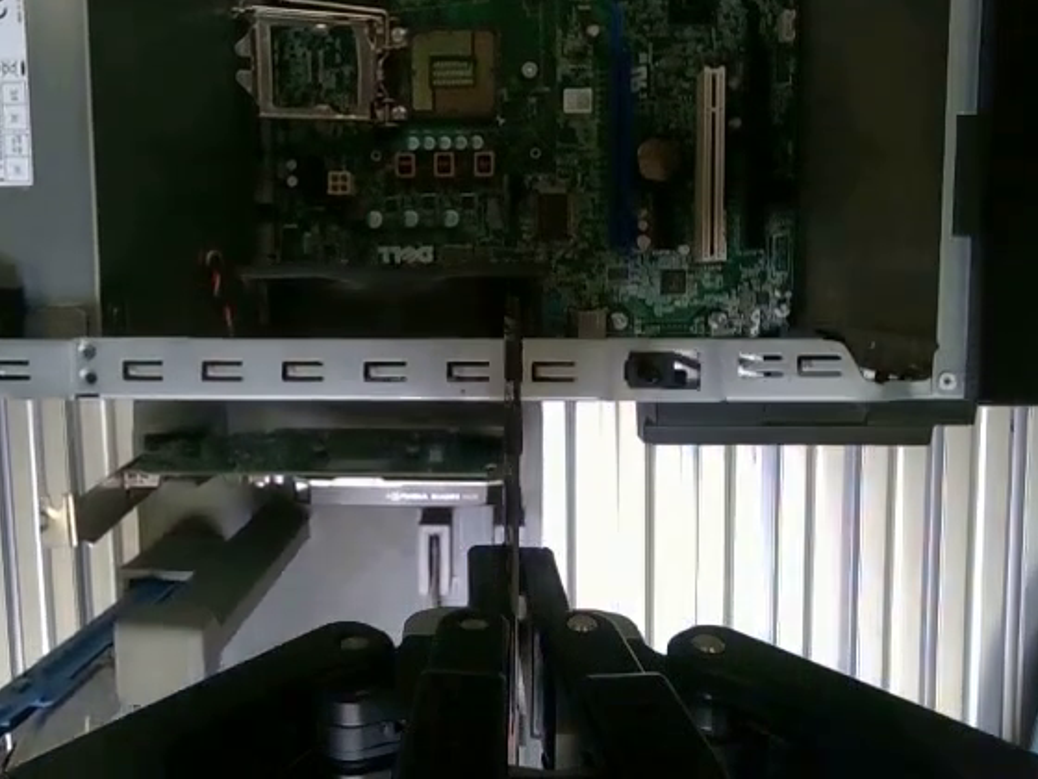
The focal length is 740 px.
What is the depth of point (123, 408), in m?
0.38
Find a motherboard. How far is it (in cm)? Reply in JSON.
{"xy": [564, 119], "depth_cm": 34.1}
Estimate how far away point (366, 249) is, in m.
0.35
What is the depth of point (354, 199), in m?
0.35
